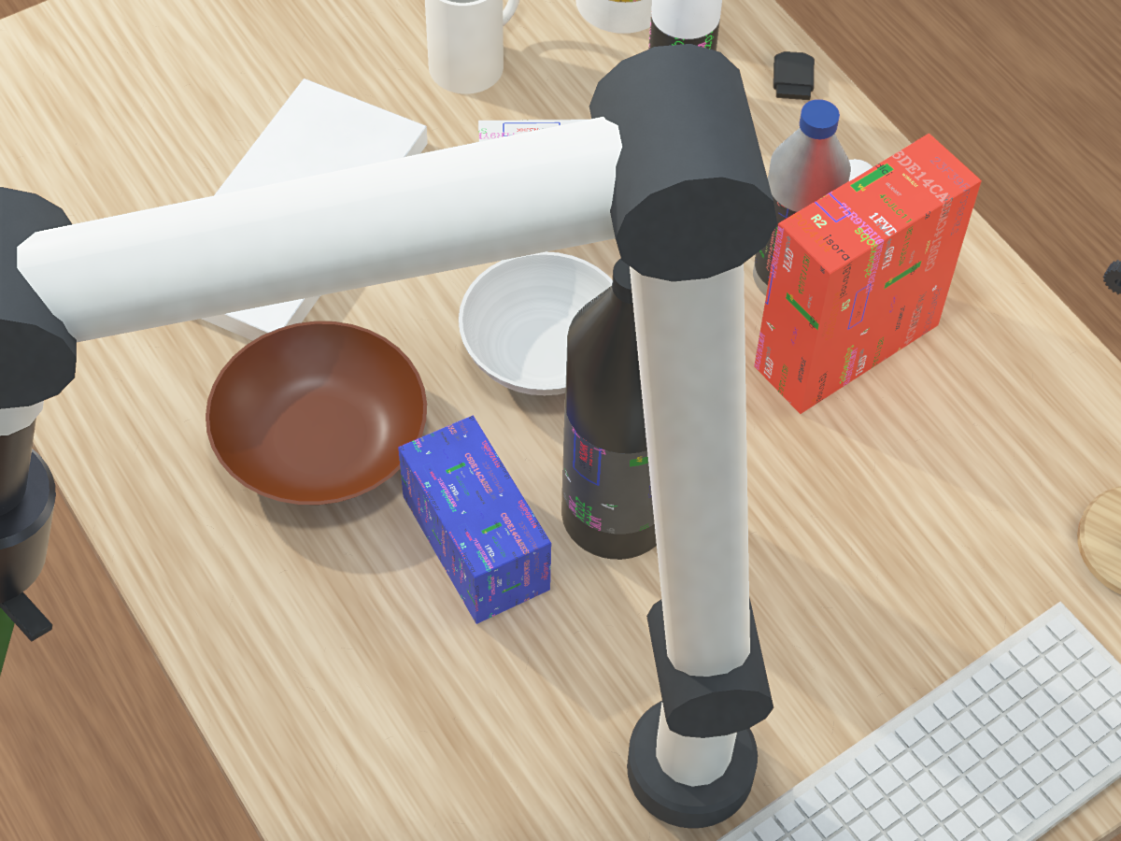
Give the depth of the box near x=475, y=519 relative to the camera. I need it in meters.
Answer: 1.49 m
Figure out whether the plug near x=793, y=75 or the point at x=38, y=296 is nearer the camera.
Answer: The point at x=38, y=296
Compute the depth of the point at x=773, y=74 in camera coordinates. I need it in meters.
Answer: 1.83 m
